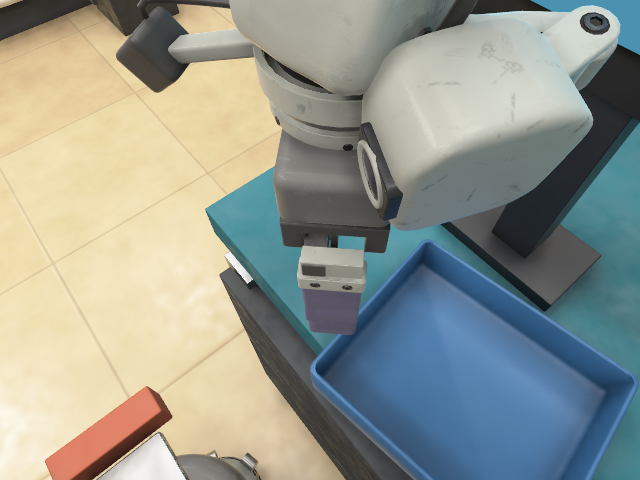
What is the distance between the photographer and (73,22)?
219.0 cm

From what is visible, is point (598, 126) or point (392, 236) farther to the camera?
point (392, 236)

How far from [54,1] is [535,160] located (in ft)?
8.87

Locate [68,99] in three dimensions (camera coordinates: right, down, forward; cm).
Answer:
(-108.3, -60.5, 188.4)

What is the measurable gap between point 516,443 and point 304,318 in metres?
0.25

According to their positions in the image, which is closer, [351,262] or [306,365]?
[351,262]

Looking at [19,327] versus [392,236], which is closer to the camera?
[392,236]

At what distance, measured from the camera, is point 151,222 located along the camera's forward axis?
153.1 cm

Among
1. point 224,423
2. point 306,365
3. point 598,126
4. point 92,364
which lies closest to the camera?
point 598,126

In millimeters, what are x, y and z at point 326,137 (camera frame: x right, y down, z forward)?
(2, -39, 167)

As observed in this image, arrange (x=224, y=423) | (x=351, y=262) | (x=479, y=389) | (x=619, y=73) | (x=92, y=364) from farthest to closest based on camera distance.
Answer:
1. (x=92, y=364)
2. (x=224, y=423)
3. (x=479, y=389)
4. (x=619, y=73)
5. (x=351, y=262)

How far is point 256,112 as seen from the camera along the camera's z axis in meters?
1.81

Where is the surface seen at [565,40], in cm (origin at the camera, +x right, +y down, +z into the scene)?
(8.2, -6.7, 14.7)

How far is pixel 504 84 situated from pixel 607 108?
0.28m

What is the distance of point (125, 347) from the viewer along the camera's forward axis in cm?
129.4

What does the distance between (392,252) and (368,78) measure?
42.3 centimetres

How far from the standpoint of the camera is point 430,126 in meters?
0.12

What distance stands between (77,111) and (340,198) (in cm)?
203.2

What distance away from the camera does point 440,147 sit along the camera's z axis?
118mm

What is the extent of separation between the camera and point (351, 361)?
469 millimetres

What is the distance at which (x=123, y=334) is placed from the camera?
131.6cm

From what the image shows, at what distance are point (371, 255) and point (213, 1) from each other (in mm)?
406

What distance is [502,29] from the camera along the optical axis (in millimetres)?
126
